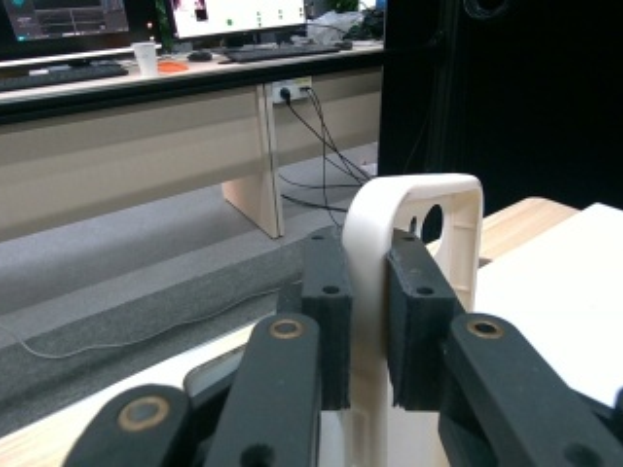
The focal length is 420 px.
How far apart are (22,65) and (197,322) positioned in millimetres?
1089

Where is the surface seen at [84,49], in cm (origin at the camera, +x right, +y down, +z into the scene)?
(-83.6, -68.0, 157.6)

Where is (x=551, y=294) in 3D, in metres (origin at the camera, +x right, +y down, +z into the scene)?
(0.262, 0.067, 0.449)

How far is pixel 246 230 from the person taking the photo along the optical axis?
1.971 metres

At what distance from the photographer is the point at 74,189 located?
4.581 ft

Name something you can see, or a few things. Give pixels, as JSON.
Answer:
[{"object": "case", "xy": [419, 209]}]

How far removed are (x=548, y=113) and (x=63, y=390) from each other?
1.608 meters

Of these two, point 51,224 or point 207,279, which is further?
point 207,279

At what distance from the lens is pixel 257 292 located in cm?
157.2

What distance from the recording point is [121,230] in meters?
2.043

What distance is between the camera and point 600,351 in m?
0.379

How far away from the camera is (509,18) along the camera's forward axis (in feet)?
3.872

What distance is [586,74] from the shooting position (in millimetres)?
1046

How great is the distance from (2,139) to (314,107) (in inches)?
40.34

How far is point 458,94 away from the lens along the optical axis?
1.377m

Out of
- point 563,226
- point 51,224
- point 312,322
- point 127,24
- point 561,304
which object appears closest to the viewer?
point 312,322

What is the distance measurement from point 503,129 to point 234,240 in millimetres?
1171

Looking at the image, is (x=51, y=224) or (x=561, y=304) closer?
(x=561, y=304)
